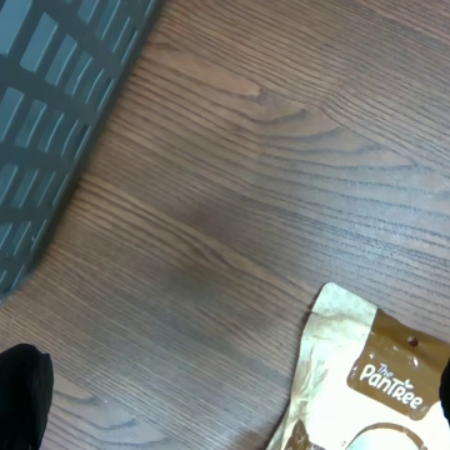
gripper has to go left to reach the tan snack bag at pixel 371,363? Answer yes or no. no
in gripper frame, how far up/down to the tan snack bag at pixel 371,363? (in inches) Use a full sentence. In gripper coordinates, the vertical correction needed to align with the tan snack bag at pixel 371,363 is 5.7 in down.
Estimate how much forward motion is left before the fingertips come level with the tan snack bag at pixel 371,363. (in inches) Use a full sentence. Along the gripper's pointing direction, the tan snack bag at pixel 371,363 lies ahead of the fingertips by 5.8 in.
